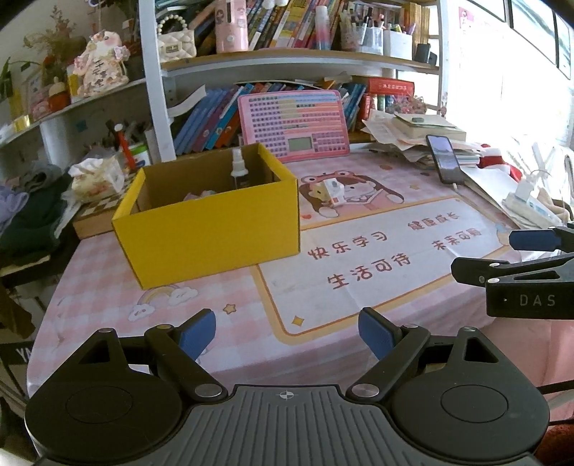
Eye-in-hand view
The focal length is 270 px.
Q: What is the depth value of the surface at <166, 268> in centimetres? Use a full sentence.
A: The photo places the surface at <166, 268> at a depth of 33.5 cm.
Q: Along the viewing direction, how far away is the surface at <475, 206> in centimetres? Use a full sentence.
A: The surface at <475, 206> sits 50.3 cm from the camera.
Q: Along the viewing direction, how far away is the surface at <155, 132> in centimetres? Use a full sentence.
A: The surface at <155, 132> lies at roughly 60.0 cm from the camera.
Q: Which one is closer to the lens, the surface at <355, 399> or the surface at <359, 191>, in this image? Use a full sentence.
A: In the depth comparison of the surface at <355, 399> and the surface at <359, 191>, the closer one is the surface at <355, 399>.
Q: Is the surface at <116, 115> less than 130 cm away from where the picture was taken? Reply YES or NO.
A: YES
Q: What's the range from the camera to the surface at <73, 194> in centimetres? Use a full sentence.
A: The surface at <73, 194> sits 46.6 cm from the camera.
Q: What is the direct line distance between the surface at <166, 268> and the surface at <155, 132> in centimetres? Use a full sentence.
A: The straight-line distance between the surface at <166, 268> and the surface at <155, 132> is 46.6 cm.
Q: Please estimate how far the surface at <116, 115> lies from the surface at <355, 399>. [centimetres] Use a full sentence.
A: The vector from the surface at <116, 115> to the surface at <355, 399> has a length of 107.9 cm.
